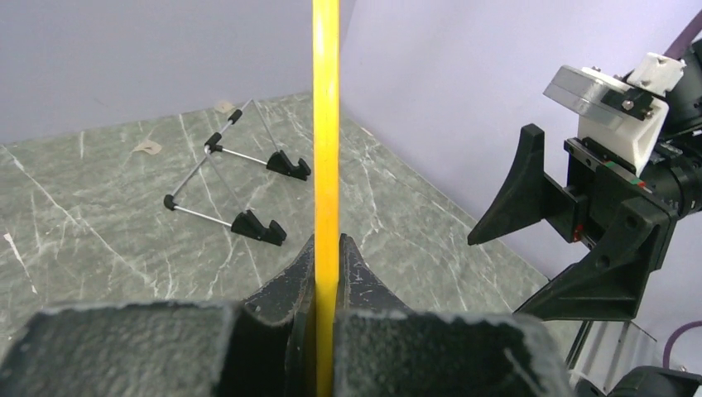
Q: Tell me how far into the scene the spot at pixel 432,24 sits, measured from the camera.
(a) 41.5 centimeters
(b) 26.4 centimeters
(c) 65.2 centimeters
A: c
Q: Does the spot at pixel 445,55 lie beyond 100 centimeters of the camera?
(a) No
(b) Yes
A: a
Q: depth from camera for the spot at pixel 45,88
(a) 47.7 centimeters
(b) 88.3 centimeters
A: a
